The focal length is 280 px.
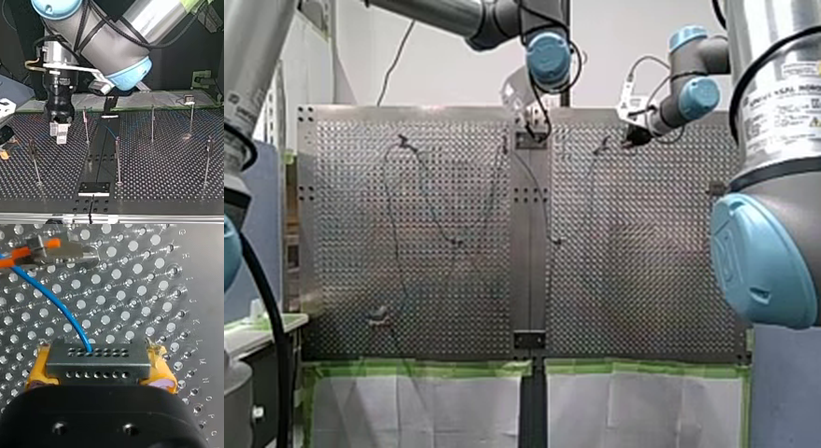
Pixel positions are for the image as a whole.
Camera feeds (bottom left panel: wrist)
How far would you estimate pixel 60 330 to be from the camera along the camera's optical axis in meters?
0.285

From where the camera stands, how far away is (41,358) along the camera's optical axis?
0.127 metres

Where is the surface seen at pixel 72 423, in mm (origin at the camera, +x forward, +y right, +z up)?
(74, -11, -23)

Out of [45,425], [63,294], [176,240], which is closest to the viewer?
[45,425]

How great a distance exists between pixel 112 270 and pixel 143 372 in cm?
16.6

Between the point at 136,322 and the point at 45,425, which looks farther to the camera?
the point at 136,322

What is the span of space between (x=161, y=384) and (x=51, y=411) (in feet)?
0.184

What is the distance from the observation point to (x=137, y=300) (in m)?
0.268

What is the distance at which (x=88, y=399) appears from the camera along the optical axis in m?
0.083

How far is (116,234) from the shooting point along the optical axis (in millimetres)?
255

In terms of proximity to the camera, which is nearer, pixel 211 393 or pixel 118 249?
pixel 118 249

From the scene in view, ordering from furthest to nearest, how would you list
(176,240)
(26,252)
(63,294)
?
(63,294) → (176,240) → (26,252)

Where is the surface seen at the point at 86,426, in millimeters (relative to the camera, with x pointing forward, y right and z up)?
(73, -7, -24)

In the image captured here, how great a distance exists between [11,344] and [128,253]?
0.153m

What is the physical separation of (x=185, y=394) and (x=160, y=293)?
0.347 feet

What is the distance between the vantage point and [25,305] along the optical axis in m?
0.281

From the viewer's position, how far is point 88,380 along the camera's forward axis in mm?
118

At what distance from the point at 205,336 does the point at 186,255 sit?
78 millimetres

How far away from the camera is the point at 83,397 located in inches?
3.27

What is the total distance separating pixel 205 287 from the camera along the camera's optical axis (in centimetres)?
25.9

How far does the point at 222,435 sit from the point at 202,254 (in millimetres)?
183

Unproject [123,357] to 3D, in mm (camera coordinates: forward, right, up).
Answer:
(120, 5, -9)

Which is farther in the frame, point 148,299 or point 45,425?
point 148,299
